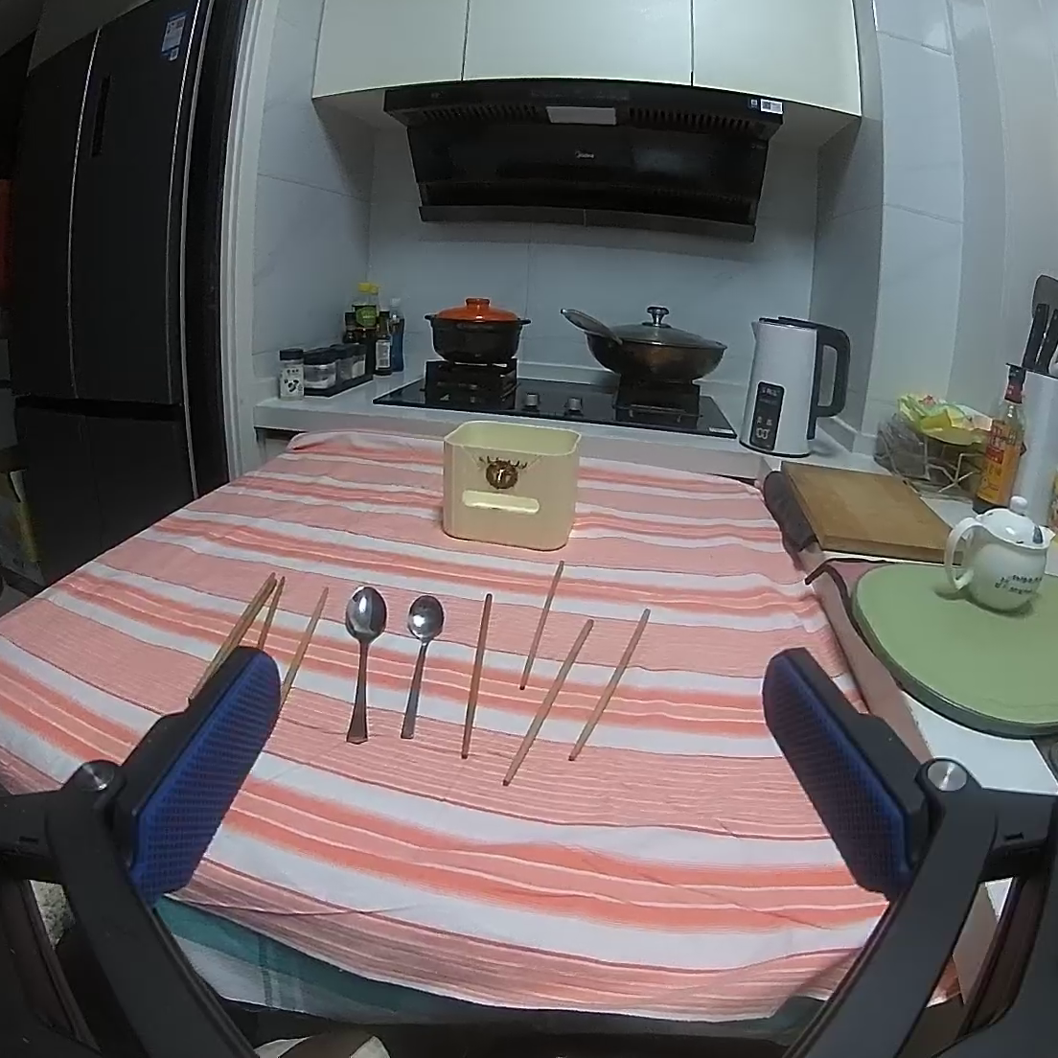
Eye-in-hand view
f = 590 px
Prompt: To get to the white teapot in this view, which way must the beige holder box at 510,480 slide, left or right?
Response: right

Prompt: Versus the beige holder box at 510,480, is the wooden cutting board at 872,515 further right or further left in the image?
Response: right

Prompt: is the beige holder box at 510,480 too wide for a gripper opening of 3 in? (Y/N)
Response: Y

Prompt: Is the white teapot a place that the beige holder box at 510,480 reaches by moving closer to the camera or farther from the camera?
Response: closer

